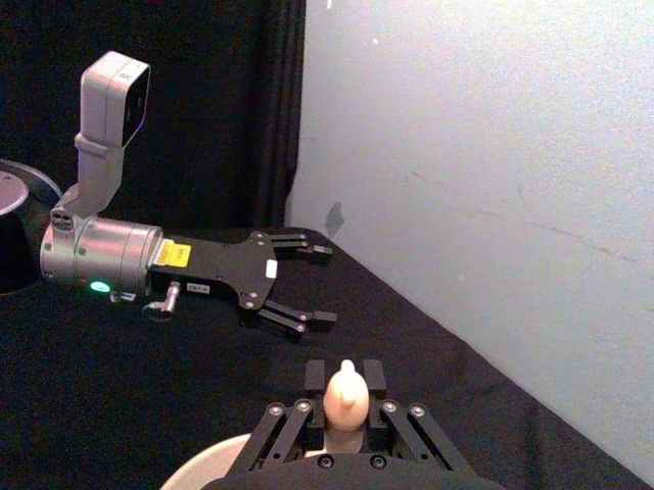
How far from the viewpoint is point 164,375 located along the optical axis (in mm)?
385

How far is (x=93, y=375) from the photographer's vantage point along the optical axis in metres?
0.371

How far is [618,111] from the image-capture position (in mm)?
355

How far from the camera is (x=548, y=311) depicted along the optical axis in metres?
0.423

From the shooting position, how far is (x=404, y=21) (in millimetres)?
595

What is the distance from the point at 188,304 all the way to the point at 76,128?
0.528 m

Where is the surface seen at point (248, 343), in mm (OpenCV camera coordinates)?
(-86, 111, 454)

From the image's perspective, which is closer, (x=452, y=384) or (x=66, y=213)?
(x=66, y=213)

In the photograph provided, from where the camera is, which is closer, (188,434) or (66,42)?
(188,434)

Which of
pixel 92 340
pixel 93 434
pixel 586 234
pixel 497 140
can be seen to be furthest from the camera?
pixel 497 140

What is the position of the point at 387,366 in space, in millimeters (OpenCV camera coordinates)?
(70, 136, 448)

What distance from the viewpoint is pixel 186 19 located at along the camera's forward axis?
806 millimetres

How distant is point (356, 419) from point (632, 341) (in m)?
0.345

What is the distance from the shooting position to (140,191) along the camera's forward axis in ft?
2.919

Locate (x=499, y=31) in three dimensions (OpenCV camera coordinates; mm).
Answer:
(199, -245, 456)

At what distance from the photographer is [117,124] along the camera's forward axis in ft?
0.731

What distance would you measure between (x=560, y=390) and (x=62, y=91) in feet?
3.067

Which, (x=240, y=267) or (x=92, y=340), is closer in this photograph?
(x=240, y=267)

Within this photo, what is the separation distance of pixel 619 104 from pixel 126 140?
402 mm

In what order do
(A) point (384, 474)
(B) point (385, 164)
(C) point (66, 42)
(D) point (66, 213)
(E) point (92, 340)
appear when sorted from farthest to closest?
(C) point (66, 42) > (B) point (385, 164) > (E) point (92, 340) > (D) point (66, 213) > (A) point (384, 474)

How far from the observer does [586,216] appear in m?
0.384

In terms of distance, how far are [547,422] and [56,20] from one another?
0.968 meters

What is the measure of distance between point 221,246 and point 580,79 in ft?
1.218
